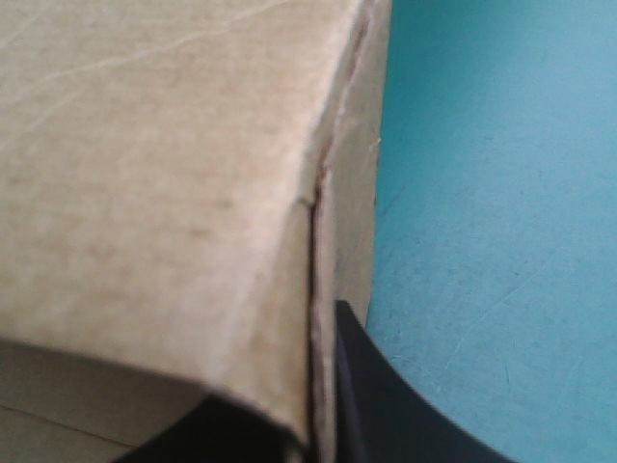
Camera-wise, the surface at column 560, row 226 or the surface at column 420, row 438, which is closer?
The surface at column 420, row 438.
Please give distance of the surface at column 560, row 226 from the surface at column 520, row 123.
7.8 centimeters.
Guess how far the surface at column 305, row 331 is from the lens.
8.9 centimeters.
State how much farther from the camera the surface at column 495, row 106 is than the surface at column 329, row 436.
24.2 centimeters.
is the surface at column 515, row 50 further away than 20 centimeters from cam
Yes.
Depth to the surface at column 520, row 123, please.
31.4 centimeters.
